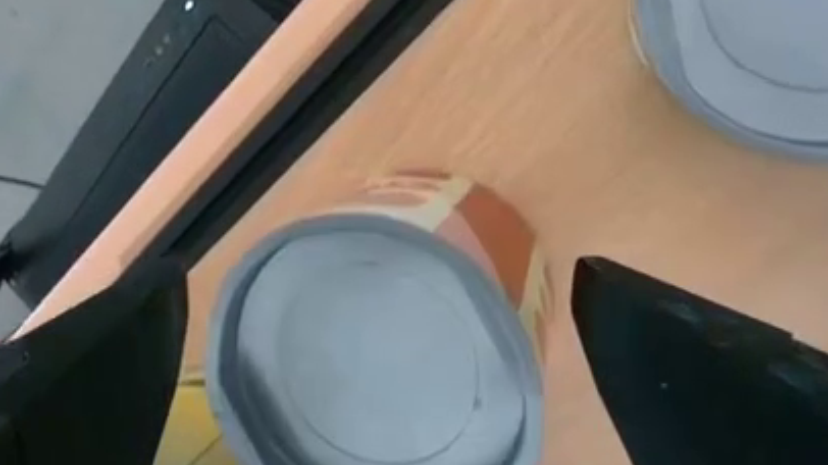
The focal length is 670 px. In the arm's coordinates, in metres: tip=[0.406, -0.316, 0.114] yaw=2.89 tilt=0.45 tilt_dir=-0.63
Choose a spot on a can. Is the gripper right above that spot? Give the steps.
Can: at (374, 374)
Going straight down, the gripper lands at: (424, 248)
Error right in the picture ≈ -0.009 m
Error up in the picture ≈ -0.027 m
Picture right, in the arm's axes = (cos(yaw), sin(yaw)) = (cos(2.89), sin(2.89)) = (-0.969, 0.249)
Picture up, in the arm's axes = (-sin(yaw), cos(yaw)) = (-0.249, -0.969)
Move = error right * picture right + error up * picture up = -0.009 * (-0.969, 0.249) + (-0.027) * (-0.249, -0.969) = (0.015, 0.024) m
Goal = tip + move = (0.406, -0.316) + (0.015, 0.024) = (0.421, -0.292) m
Distance to move = sqrt(0.015^2 + 0.024^2) = 0.028 m
Lined up (within 0.02 m)? 0.028 >= 0.02, so no
